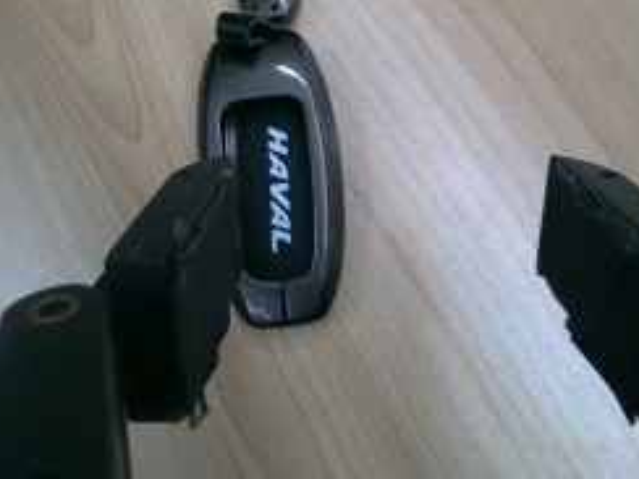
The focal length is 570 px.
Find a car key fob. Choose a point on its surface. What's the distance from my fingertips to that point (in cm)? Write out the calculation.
Where the fingertips would meet: pixel (387, 197), depth ≈ 11.2 cm
Car key fob: pixel (268, 119), depth ≈ 17.1 cm
Forward = object depth - fingertip depth = 17.1 - 11.2 = 5.9 cm
Right of the fingertips ≈ -3.1 cm
Down from the fingertips ≈ -2.0 cm
Distance = sqrt(forward^2 + right^2 + down^2) = sqrt(5.9^2 + (-3.1)^2 + (-2.0)^2) = 7.0 cm
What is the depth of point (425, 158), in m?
0.182
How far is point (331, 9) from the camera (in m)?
0.195
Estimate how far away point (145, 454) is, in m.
0.164
